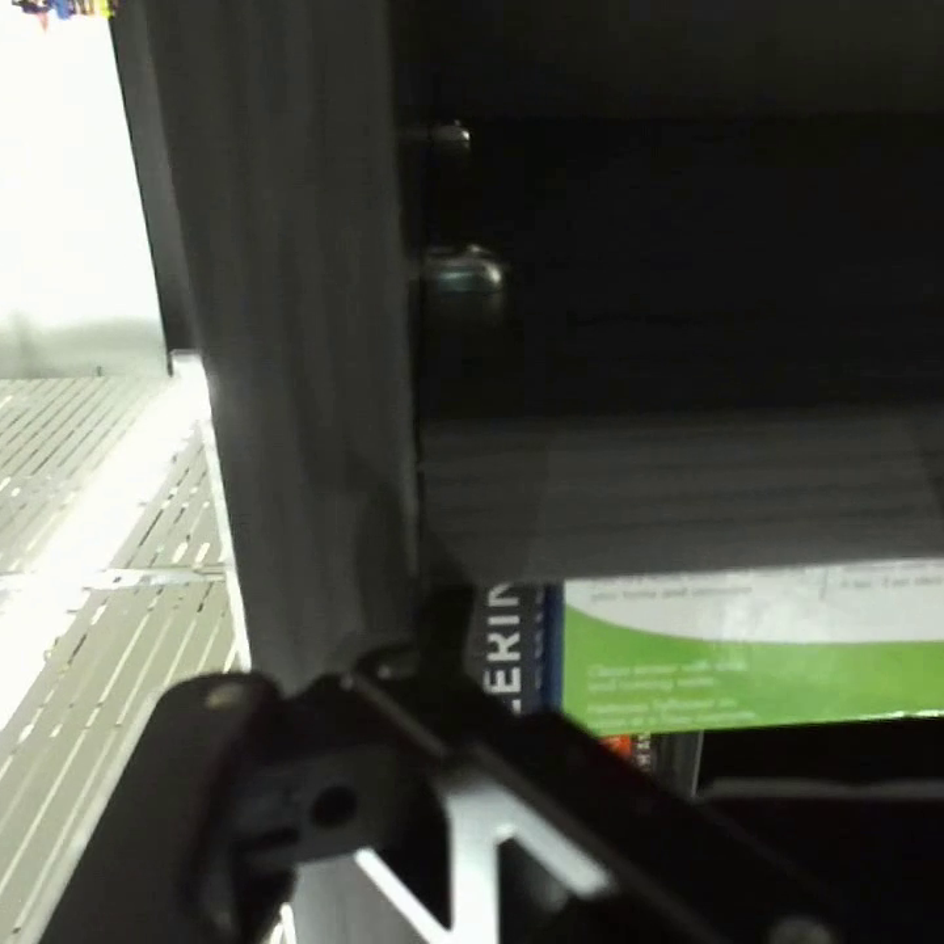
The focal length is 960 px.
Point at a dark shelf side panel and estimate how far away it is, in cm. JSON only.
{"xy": [291, 329], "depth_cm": 11.5}
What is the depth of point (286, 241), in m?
0.11
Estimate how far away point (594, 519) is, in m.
0.14
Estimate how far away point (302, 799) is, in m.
0.11
